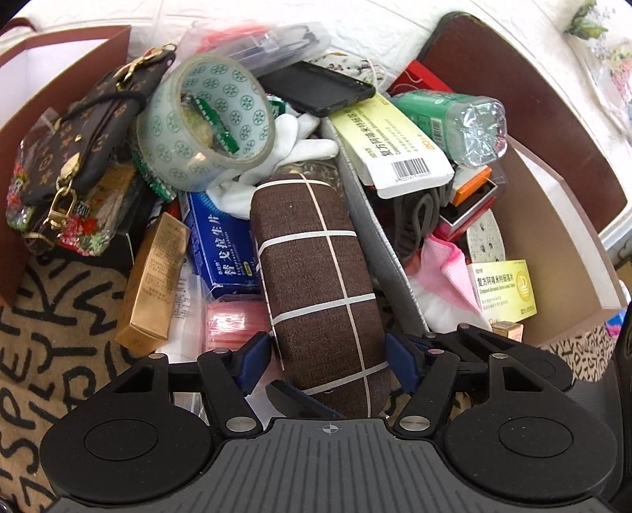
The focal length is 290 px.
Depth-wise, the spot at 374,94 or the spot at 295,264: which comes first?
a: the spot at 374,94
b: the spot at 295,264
b
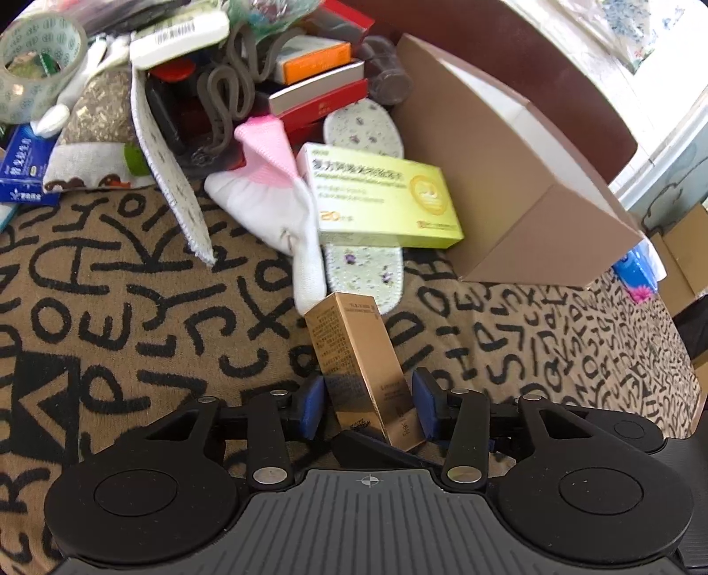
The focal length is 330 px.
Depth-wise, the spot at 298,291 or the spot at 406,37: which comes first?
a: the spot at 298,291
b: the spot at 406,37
a
